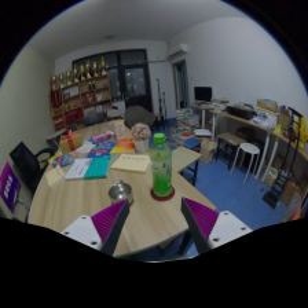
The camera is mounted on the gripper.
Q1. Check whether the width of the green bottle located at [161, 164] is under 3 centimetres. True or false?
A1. False.

